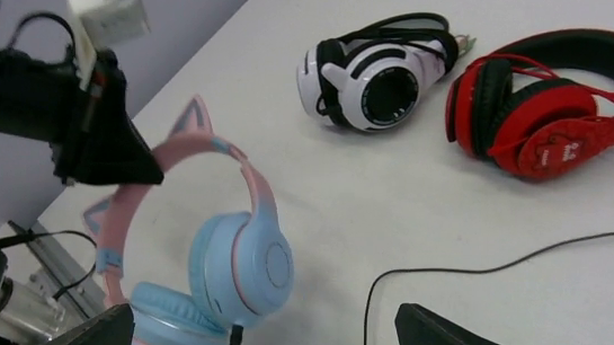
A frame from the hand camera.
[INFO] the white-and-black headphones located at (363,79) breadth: 0.186 metres
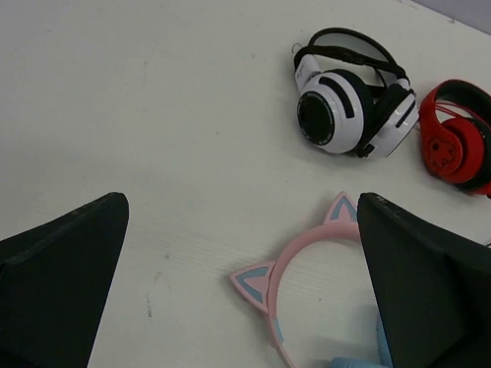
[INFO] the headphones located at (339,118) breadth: 0.134 metres
